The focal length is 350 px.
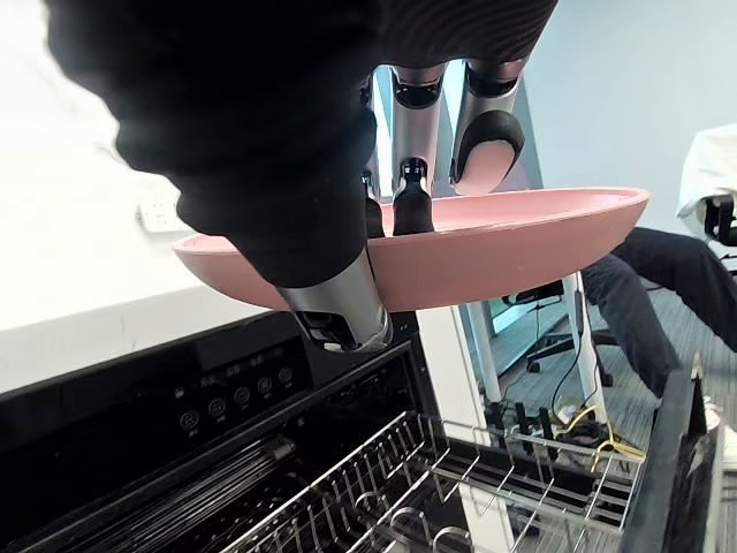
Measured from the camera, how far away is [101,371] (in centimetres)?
24.6

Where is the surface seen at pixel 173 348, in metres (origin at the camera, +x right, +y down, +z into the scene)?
(-0.149, 0.046, 0.278)

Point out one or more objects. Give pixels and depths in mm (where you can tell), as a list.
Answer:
- plate (462, 248): 83 mm
- wire rack (462, 495)

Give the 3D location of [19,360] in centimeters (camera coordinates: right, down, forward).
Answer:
(-21.9, 4.4, 22.0)

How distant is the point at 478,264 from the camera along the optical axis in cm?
8.6

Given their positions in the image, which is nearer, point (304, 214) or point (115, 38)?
point (115, 38)

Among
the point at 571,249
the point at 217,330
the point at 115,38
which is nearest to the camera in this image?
the point at 115,38

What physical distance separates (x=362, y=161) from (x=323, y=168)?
0.010 m

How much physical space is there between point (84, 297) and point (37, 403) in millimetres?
77

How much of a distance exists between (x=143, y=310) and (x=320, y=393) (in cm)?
20.0

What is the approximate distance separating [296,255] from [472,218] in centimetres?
18.3

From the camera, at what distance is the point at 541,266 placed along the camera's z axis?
0.294 ft

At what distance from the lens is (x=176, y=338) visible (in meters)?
0.278

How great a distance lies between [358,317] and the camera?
0.088 meters

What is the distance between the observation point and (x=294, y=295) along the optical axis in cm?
7.8

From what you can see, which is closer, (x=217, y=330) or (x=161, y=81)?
(x=161, y=81)

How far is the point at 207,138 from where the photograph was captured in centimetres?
4.7

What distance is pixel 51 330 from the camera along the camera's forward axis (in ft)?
0.753
